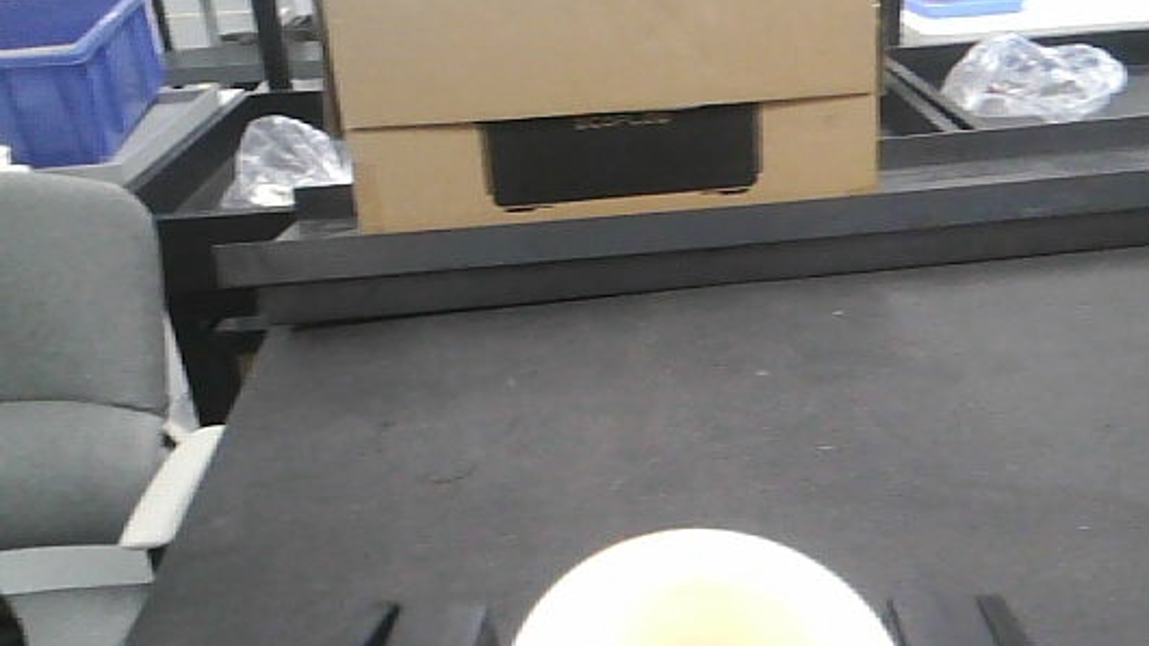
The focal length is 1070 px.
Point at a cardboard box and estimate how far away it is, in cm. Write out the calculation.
Pixel: (677, 74)
Edge pixels: (338, 100), (879, 66)
Span in pixels = sqrt((879 - 338)^2 + (100 - 66)^2) = 542 px
Physical span ≈ 45.9 cm
Depth = focal length * physical span / span in pixels = 1070 * 45.9 / 542 = 90.6 cm
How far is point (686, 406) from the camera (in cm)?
79.9
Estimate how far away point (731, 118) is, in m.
0.935
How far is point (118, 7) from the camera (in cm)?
159.7
